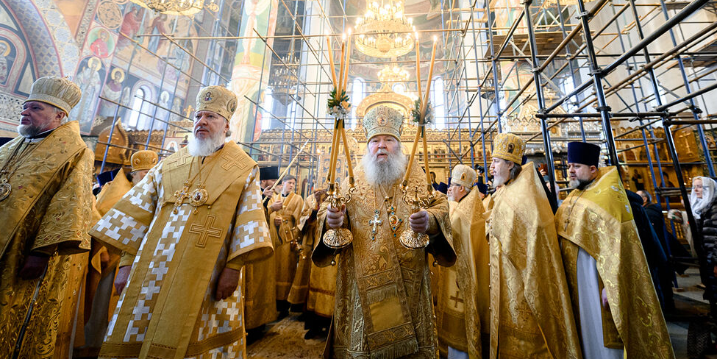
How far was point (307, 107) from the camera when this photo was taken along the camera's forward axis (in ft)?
48.5

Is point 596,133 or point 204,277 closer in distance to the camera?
point 204,277

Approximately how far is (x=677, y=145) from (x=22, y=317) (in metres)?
14.8

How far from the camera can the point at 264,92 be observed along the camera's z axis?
1101 cm

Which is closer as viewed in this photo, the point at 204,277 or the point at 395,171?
the point at 204,277

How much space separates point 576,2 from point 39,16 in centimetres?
1917

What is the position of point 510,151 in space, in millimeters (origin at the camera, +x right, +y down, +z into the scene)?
(1571, -293, 2733)

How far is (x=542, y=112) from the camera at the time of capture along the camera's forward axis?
2794mm

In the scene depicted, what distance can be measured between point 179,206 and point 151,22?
64.0 feet

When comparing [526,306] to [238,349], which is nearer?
[238,349]

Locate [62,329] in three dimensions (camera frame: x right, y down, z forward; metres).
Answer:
(-2.57, 1.30, 2.33)

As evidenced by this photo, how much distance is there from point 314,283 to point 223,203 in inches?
92.1

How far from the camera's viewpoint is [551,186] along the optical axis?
273 cm

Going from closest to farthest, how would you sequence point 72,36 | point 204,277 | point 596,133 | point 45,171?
point 204,277
point 45,171
point 596,133
point 72,36

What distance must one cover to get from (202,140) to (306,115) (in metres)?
13.4

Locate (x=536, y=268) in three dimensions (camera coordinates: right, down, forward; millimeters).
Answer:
(1483, 736, 2209)

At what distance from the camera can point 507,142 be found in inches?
109

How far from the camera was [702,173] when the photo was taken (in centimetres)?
843

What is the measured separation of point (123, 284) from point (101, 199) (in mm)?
2013

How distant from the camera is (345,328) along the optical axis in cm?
183

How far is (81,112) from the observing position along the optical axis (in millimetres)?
11271

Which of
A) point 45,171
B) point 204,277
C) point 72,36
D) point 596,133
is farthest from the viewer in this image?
point 72,36

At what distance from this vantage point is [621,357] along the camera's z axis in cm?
204
